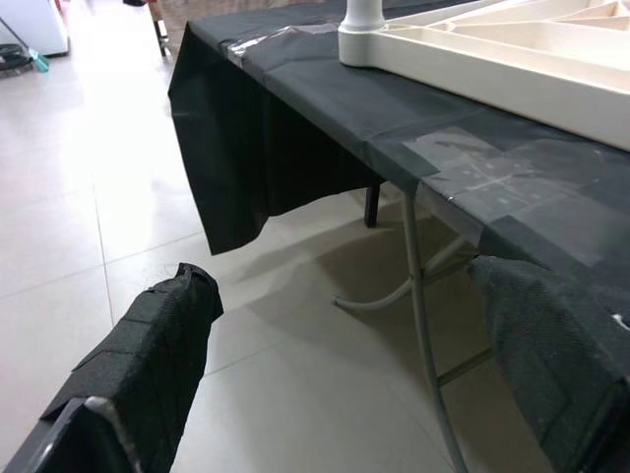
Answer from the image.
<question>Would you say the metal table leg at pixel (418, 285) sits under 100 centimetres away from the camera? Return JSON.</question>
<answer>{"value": true}</answer>
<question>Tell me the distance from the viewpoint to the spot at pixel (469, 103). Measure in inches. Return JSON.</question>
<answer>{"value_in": 14.3}</answer>
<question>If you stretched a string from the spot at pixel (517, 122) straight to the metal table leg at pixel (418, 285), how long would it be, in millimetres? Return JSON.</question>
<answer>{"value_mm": 408}</answer>
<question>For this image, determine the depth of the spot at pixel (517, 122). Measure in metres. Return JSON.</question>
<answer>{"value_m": 0.326}</answer>
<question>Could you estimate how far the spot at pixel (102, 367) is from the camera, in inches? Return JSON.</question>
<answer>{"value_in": 2.6}</answer>
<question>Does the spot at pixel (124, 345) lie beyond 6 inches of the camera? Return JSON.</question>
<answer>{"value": false}</answer>
